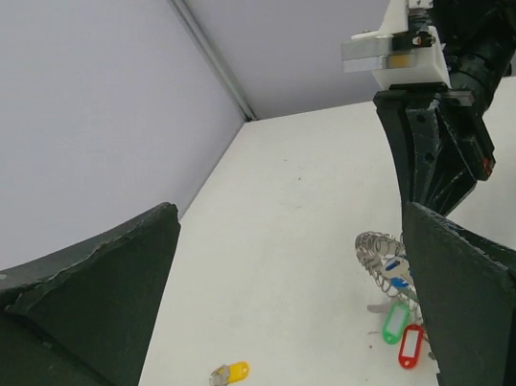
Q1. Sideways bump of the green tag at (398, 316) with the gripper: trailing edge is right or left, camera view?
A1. Left

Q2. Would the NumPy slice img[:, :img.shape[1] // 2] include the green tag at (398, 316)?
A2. No

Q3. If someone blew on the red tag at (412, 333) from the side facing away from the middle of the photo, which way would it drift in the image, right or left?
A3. Left

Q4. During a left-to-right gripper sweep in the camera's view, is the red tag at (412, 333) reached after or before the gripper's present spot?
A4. After

